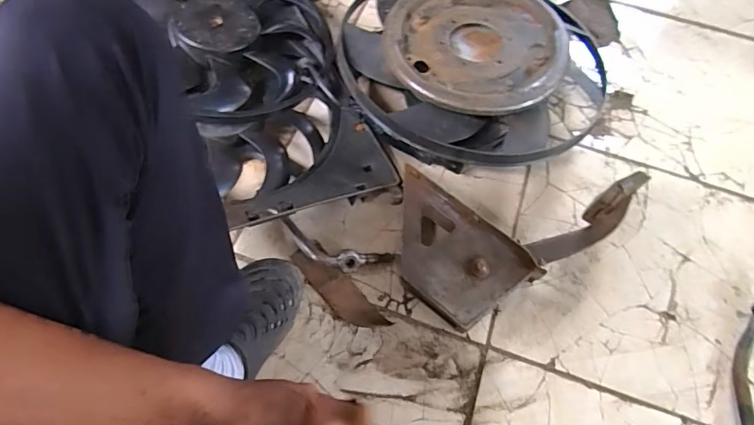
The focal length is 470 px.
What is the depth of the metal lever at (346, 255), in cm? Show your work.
Edge pixels: (280, 219), (396, 259)
Actual size ≈ 18.7 cm
Size in pixels = √((396 - 280)² + (259 - 219)²) = 123 px
Depth = focal length · actual size / size in pixels = 470 · 18.7 / 123 = 71.5 cm
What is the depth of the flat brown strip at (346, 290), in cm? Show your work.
Edge pixels: (300, 251), (371, 327)
Actual size ≈ 15.5 cm
Size in pixels = √((371 - 300)² + (327 - 251)²) = 104 px
Depth = focal length · actual size / size in pixels = 470 · 15.5 / 104 = 70.0 cm
